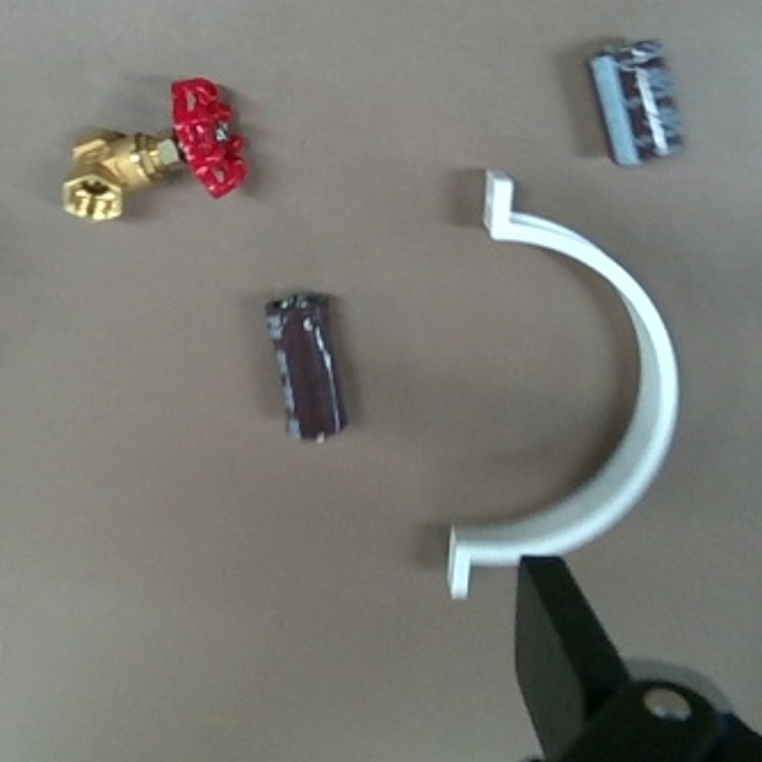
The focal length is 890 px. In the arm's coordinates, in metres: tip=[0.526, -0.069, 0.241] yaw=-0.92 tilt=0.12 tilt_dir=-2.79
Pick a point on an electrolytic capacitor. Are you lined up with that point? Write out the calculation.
Electrolytic capacitor: pixel (311, 363)
Going straight down, the gripper lands at: (306, 298)
Offset right in the image ≈ 0.002 m
Offset up in the image ≈ -0.028 m
Image right, in the arm's axes = (cos(yaw), sin(yaw)) = (cos(-0.92), sin(-0.92)) = (0.606, -0.796)
Image up, in the arm's axes = (-sin(yaw), cos(yaw)) = (0.796, 0.606)
Move = offset right × image right + offset up × image up = 0.002 × (0.606, -0.796) + (-0.028) × (0.796, 0.606) = (-0.021, -0.019) m
New position = tip + move = (0.526, -0.069) + (-0.021, -0.019) = (0.505, -0.088) m
Distance to move = √((-0.021)² + (-0.019)²) = 0.028 m
Lined up (within 0.02 m)? 0.028 ≥ 0.02, so no
